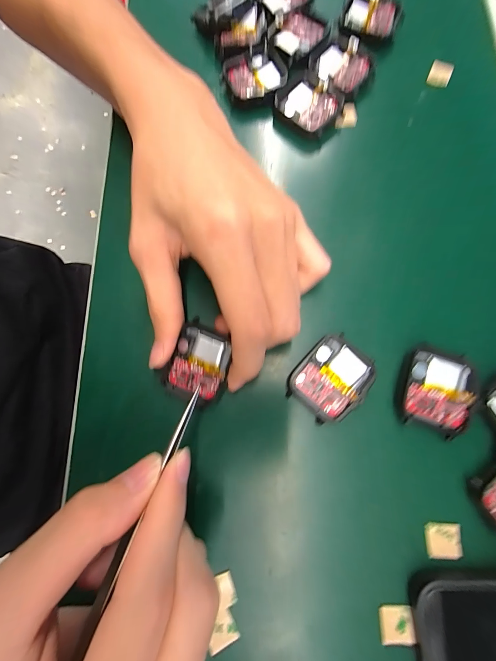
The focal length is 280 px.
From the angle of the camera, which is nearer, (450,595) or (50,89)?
(450,595)

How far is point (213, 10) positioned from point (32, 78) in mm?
1494

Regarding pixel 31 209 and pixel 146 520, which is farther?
pixel 31 209

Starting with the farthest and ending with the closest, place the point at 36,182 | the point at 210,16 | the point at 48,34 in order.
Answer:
the point at 36,182 > the point at 210,16 > the point at 48,34

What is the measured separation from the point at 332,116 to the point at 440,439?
8.82 inches

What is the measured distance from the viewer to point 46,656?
9.3cm

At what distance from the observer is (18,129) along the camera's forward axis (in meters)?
1.126

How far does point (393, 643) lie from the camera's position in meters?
0.138

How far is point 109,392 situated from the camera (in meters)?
0.170

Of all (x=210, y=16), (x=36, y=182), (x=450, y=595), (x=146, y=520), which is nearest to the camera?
(x=146, y=520)

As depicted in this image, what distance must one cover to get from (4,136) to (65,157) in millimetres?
283

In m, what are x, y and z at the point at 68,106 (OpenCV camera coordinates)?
(-0.724, -0.904, 1.131)

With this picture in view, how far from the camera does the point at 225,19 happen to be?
0.215 metres

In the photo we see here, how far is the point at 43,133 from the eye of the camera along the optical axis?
111.0cm

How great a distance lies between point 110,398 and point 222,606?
126 mm

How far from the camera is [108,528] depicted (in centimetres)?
10.3

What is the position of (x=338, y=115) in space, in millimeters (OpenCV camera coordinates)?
(65, -153, 200)

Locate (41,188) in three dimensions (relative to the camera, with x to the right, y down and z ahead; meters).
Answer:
(-0.799, -0.549, 1.083)

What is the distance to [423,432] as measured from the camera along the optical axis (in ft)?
0.545

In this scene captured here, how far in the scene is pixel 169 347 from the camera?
0.157m

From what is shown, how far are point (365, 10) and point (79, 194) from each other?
1.173m

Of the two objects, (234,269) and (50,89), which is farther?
(50,89)

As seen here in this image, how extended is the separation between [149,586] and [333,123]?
0.908 feet
